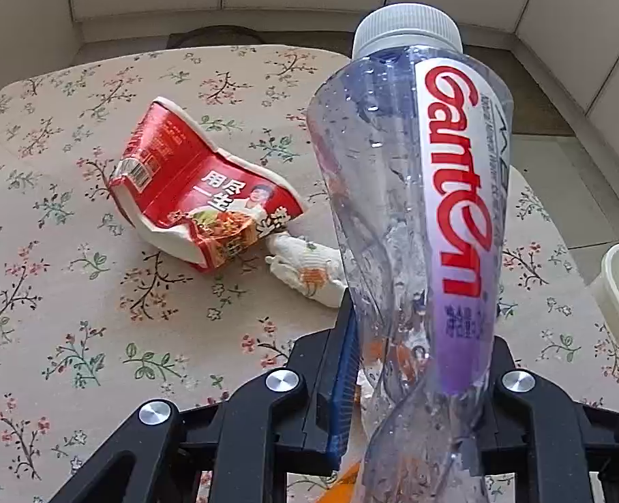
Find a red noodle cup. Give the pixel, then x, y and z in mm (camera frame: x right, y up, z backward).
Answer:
(193, 191), at (-84, 41, -291)

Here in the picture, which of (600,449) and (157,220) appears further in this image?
(157,220)

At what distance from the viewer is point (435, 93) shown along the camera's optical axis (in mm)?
86

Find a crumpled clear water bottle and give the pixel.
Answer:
(425,232)

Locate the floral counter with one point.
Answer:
(29, 245)

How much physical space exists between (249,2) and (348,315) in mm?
985

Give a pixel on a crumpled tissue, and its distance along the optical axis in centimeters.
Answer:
(305, 269), 27.2 centimeters

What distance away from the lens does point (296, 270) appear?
0.274m

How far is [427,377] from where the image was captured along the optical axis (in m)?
0.074

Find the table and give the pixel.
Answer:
[29,300]

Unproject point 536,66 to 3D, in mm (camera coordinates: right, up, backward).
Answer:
(612, 509, -950)

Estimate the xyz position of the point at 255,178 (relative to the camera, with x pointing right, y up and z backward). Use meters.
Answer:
(-0.040, 0.052, -0.301)

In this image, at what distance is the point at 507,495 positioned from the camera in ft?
0.698

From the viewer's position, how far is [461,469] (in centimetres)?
6.5

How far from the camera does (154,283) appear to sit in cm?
28.5

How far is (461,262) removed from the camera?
7.6 centimetres

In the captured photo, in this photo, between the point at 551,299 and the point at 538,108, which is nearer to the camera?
the point at 551,299

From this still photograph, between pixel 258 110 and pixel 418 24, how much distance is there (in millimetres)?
279

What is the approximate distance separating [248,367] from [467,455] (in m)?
0.207

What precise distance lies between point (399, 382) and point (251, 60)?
0.431 metres

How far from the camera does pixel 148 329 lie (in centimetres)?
26.6

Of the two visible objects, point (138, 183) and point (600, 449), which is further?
point (138, 183)
